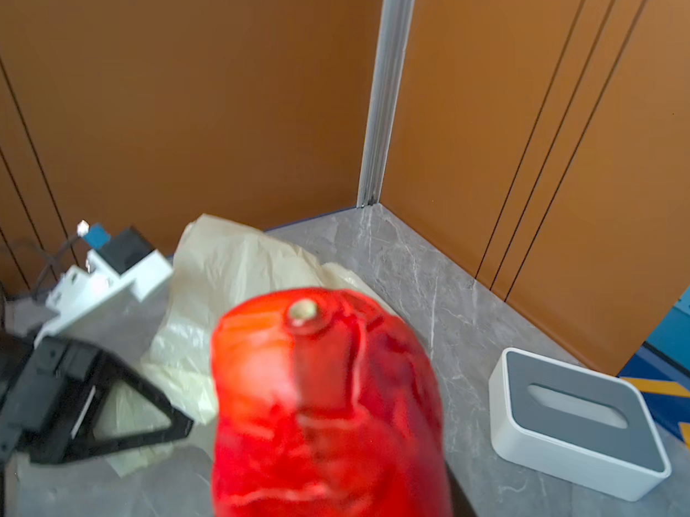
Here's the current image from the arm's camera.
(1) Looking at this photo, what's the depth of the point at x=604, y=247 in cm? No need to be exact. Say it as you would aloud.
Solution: fifty-four centimetres
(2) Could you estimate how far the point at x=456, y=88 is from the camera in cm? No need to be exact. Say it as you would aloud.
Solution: sixty-eight centimetres
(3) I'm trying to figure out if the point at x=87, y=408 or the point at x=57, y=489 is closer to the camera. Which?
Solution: the point at x=87, y=408
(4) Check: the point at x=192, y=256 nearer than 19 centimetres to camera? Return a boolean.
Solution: false
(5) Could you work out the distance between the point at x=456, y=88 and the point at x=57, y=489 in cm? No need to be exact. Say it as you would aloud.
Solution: seventy-eight centimetres
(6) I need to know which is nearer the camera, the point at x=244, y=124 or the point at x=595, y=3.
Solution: the point at x=595, y=3
